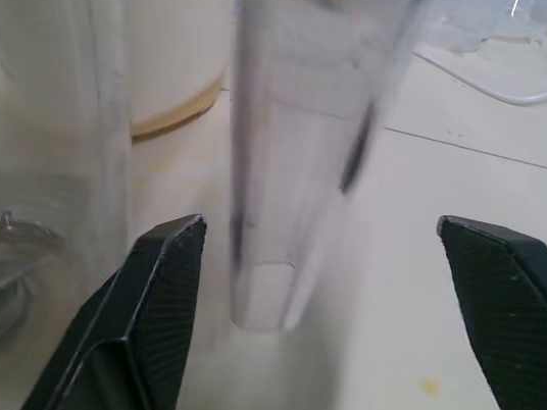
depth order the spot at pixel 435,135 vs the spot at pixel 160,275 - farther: The spot at pixel 435,135
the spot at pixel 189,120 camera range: 23.7 centimetres
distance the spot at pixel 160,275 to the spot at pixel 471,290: 6.4 centimetres
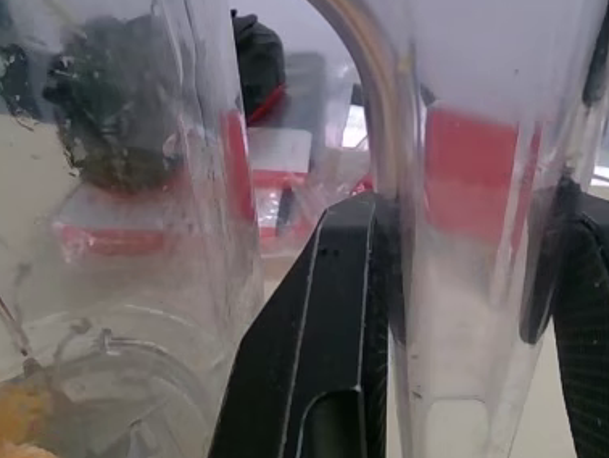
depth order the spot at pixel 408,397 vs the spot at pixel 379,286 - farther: The spot at pixel 408,397
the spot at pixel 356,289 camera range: 6.9 centimetres
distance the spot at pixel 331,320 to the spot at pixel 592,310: 3.0 centimetres
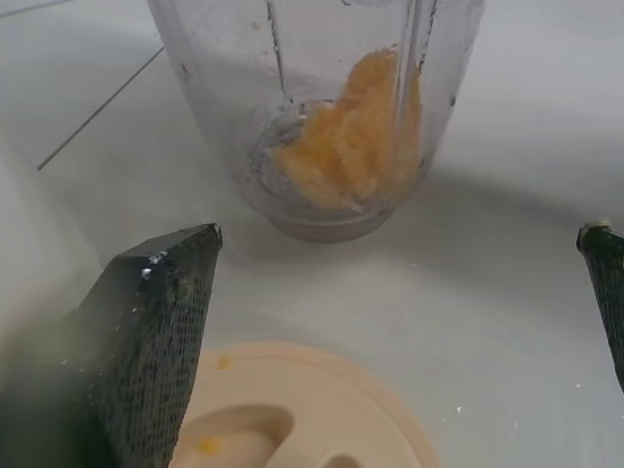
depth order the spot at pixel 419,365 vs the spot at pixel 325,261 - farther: The spot at pixel 325,261
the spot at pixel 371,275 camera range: 23.3 centimetres
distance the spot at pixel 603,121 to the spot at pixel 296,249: 19.8 centimetres
